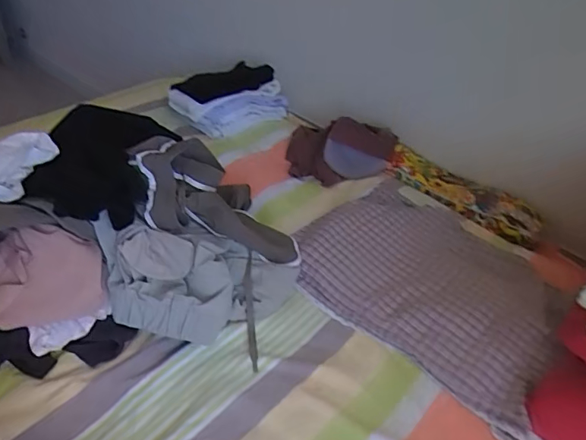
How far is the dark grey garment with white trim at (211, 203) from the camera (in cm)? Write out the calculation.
Edges: (128, 150), (298, 264)
Physical size ≈ 33.3 cm
Size in pixels = √((298 - 128)² + (264 - 150)²) = 205 px
Focal length ≈ 470 px
Depth = focal length × physical size / size in pixels = 470 × 33.3 / 205 = 76.3 cm
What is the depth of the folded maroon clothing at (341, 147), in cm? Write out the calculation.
Edges: (288, 162), (397, 137)
Physical size ≈ 23.7 cm
Size in pixels = √((397 - 288)² + (162 - 137)²) = 112 px
Depth = focal length × physical size / size in pixels = 470 × 23.7 / 112 = 99.5 cm
